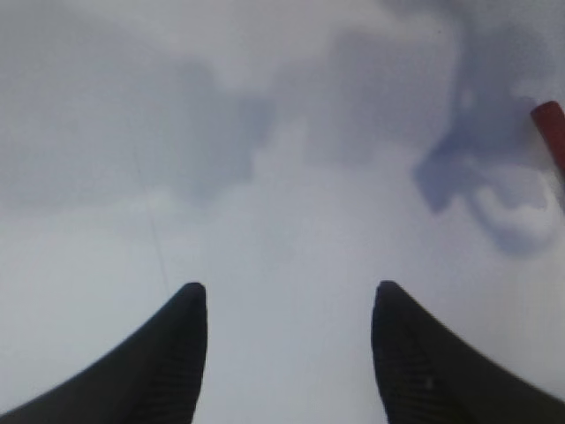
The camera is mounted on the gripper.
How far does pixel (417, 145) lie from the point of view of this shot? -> Its depth is about 21.3 cm.
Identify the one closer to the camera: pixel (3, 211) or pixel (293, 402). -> That would be pixel (3, 211).
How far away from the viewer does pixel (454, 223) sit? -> I'd estimate 22.3 cm.
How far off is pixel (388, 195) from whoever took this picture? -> 21.6 cm.
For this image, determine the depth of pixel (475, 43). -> Looks like 20.6 cm.
